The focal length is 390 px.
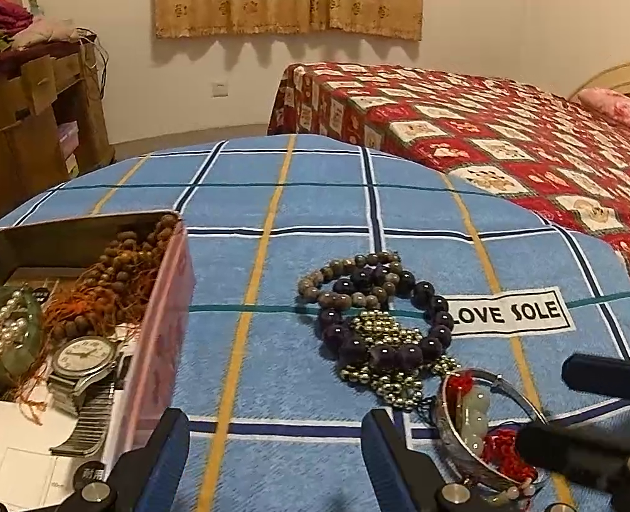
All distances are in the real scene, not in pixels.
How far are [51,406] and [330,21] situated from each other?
6.938 ft

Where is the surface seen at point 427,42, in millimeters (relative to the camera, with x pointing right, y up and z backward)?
(721, 1346, -2081)

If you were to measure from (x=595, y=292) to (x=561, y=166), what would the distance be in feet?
1.24

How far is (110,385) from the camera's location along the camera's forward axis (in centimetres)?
15.9

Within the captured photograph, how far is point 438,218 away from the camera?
11.74 inches

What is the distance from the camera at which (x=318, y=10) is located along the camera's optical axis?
70.91 inches

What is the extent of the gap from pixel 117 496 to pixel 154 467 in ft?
0.04

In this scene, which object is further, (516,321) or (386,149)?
(386,149)

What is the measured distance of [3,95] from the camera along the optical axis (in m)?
0.73

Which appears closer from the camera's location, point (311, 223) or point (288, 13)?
point (311, 223)

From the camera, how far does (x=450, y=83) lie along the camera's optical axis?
1132 mm

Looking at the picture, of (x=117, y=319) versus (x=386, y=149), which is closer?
(x=117, y=319)

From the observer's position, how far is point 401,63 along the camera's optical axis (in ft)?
7.06

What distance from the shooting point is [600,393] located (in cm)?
13.8

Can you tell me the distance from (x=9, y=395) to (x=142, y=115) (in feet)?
7.09

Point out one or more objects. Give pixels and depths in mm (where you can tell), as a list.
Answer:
- silver bangle [489, 430]
- brown cabinet [0, 136]: 784 mm
- open pink tin [169, 351]: 166 mm
- dark purple bead bracelet [388, 324]
- wristwatch [80, 362]: 154 mm
- grey bead bracelet [352, 271]

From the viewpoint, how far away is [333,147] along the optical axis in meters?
0.41

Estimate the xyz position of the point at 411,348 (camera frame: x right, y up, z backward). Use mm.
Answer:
(47, -43, -176)
